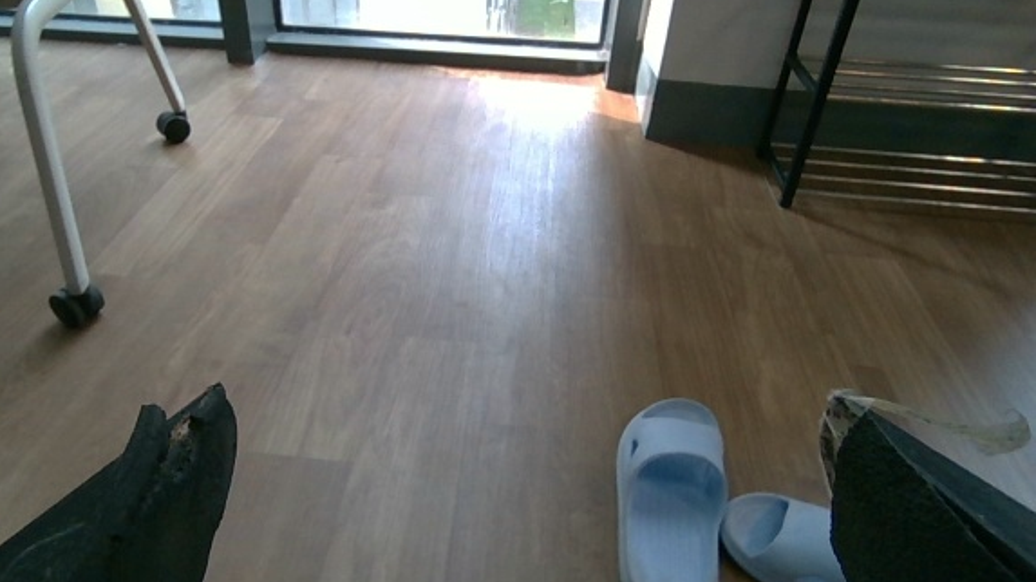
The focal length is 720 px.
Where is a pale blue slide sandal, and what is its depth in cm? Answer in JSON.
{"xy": [671, 485], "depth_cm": 65.6}
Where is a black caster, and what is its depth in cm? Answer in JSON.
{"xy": [78, 309], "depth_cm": 85.6}
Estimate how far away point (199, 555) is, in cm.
8.8
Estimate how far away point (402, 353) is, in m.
0.840
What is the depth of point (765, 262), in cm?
100.5
